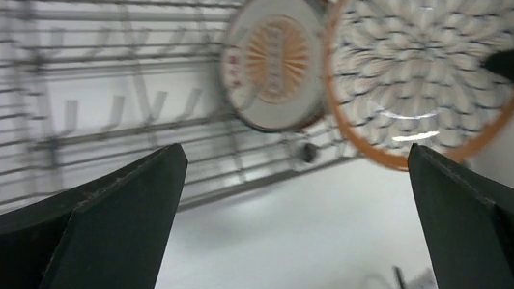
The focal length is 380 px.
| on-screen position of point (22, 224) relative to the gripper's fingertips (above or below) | Below. |
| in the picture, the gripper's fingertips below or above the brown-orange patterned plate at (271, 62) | Below. |
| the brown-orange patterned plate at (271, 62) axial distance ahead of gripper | 0.32 m. |
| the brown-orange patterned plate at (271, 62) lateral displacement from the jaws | Left 0.05 m. |
